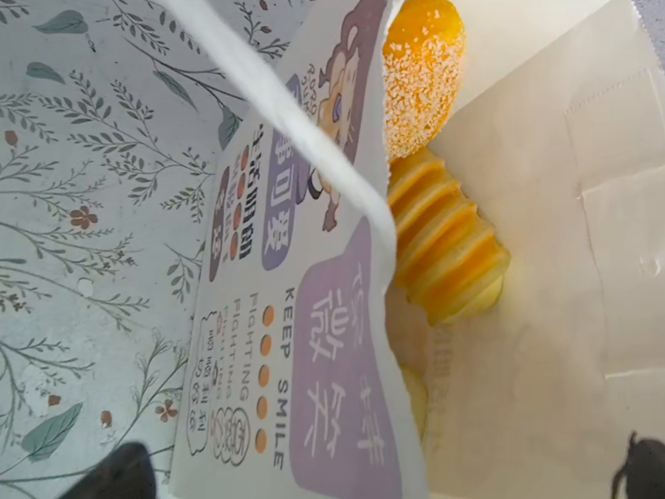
Q: For this image, determine the depth of pixel (x=655, y=216). I need it in inches. Leave out the unit.
A: 7.4
Q: For this image, determine the depth of pixel (x=643, y=404). I need it in inches. Leave out the unit.
A: 7.4
Q: For this image, determine the depth of pixel (x=112, y=140). I need it in inches. Leave out the unit.
A: 14.3
Q: For this image, determine the depth of pixel (x=258, y=18). I need it in inches. Leave out the unit.
A: 16.7
Q: For this image, determine the depth of pixel (x=443, y=271). I need it in inches. Leave out the unit.
A: 10.3
Q: For this image, determine the depth of pixel (x=115, y=194). I need it in inches. Leave out the unit.
A: 14.0
Q: Range to pixel (x=289, y=4), in inches? Leave out the unit.
A: 17.4
